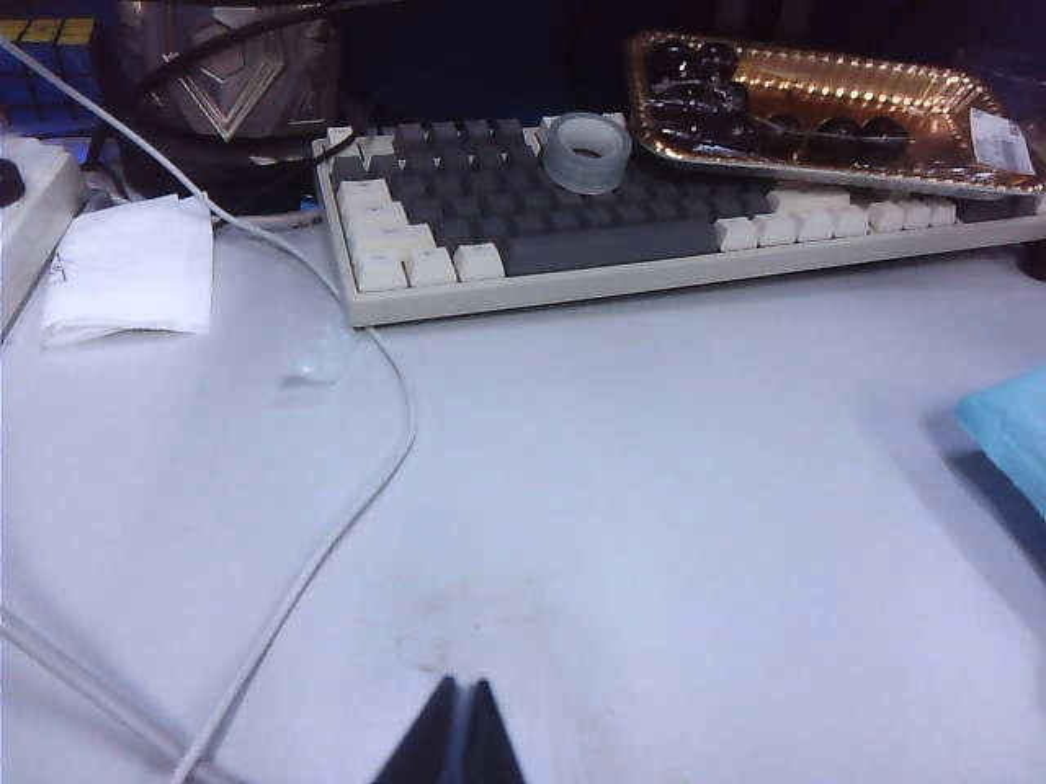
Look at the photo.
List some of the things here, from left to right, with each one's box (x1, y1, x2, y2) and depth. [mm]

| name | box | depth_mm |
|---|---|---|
| white cable | [0, 608, 239, 784] | 218 |
| white folded paper | [42, 196, 212, 346] | 352 |
| metallic container | [118, 0, 340, 142] | 387 |
| black cable | [216, 106, 373, 229] | 425 |
| crumpled clear plastic | [284, 318, 358, 387] | 327 |
| mechanical keyboard | [317, 118, 1046, 327] | 355 |
| clear tape roll | [543, 113, 633, 194] | 385 |
| gold plastic tray | [628, 33, 1046, 199] | 458 |
| light blue pouch | [958, 368, 1046, 516] | 292 |

